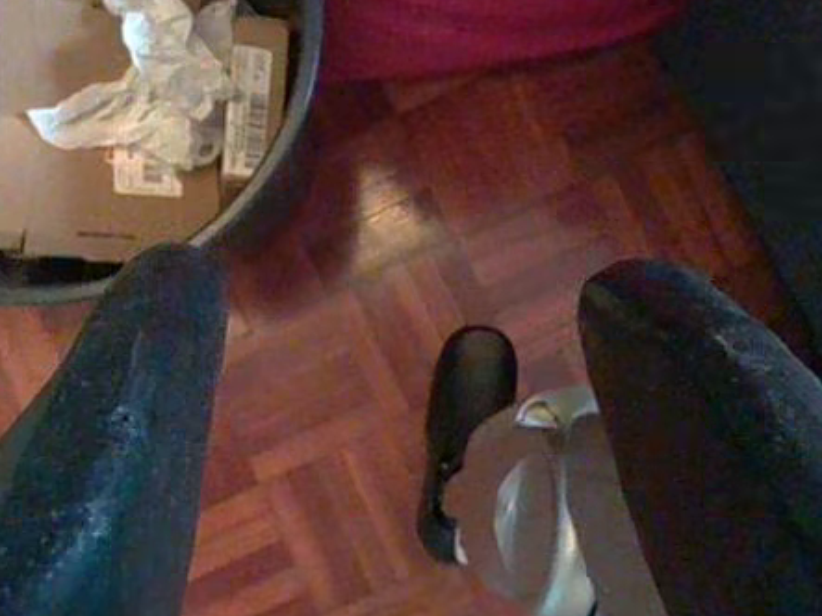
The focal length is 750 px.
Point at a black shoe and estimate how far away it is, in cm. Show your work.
Position in the image: (474, 385)
Edge pixels: (439, 562), (486, 329)
Size in pixels = √((486 - 439)² + (562 - 329)²) = 238 px
Real size ≈ 19.7 cm
Distance from the camera = focal length × real size / size in pixels = 750 × 19.7 / 238 = 62.1 cm
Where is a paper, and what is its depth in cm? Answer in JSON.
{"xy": [160, 112], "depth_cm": 53.2}
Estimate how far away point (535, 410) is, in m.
0.332
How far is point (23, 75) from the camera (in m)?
0.521
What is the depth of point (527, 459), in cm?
30.9
